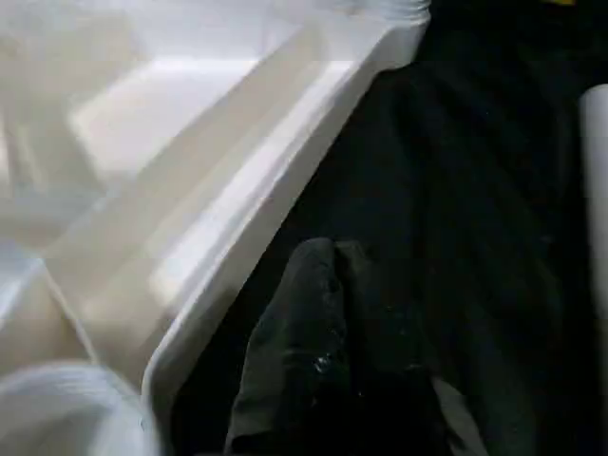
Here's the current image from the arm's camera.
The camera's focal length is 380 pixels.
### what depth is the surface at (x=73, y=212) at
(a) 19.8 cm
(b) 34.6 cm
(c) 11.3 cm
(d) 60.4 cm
(a)

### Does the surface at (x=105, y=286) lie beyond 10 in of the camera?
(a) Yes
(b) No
(b)

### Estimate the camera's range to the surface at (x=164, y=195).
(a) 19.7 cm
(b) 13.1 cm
(a)

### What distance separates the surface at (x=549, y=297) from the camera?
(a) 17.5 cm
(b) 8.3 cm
(a)

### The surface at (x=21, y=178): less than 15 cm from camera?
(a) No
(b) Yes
(a)

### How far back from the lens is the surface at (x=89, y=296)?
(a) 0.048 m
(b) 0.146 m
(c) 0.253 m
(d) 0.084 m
(b)

